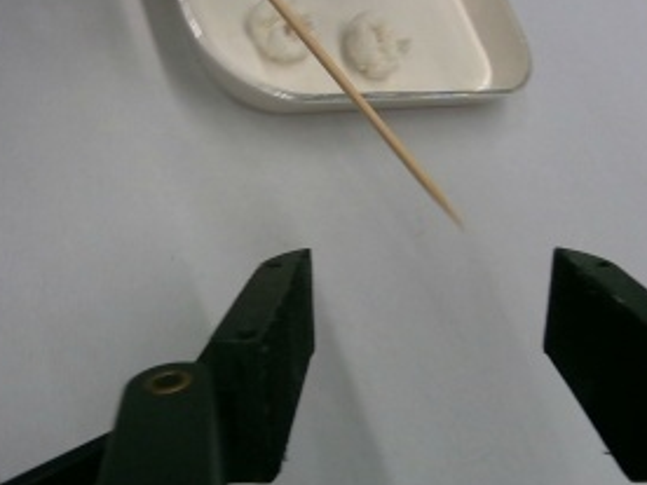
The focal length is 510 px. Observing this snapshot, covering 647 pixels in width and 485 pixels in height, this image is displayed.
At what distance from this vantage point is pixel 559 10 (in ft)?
0.930

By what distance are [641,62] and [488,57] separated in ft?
0.506

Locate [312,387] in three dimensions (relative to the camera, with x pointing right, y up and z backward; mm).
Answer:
(-2, -41, -143)

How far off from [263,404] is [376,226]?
11.0 cm

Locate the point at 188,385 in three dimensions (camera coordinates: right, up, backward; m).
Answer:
(-0.016, -0.018, -0.065)

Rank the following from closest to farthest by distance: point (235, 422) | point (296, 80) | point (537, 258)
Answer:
point (235, 422) < point (296, 80) < point (537, 258)

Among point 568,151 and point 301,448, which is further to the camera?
point 568,151

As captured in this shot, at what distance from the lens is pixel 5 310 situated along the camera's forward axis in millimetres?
122

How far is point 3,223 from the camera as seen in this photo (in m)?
0.129

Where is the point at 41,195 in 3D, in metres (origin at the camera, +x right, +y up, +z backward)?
(-0.069, 0.011, -0.135)

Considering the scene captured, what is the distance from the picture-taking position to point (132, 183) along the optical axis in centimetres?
14.5

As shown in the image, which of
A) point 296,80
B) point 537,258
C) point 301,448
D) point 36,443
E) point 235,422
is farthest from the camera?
point 537,258

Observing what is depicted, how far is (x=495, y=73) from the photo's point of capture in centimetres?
22.5

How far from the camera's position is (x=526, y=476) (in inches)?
6.31

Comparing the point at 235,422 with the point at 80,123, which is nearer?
the point at 235,422

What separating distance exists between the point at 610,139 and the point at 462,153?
112 millimetres

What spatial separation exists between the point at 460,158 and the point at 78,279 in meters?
0.142

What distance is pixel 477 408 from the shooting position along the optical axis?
163mm

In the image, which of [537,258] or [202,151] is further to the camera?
[537,258]

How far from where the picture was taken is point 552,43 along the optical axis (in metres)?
0.266

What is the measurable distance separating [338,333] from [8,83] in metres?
0.110

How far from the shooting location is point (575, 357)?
8.6 centimetres

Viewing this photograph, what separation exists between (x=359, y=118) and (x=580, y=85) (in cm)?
15.2
